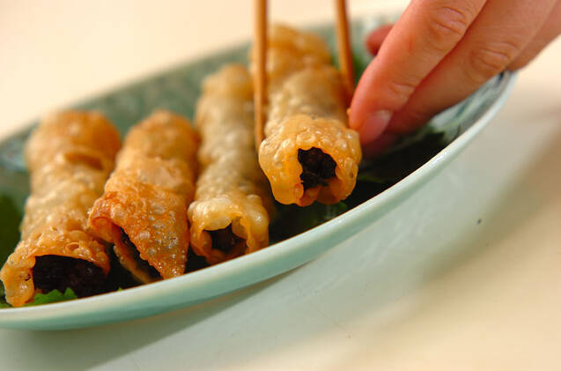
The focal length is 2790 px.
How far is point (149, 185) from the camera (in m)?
0.78
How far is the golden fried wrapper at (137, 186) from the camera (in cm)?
78.5
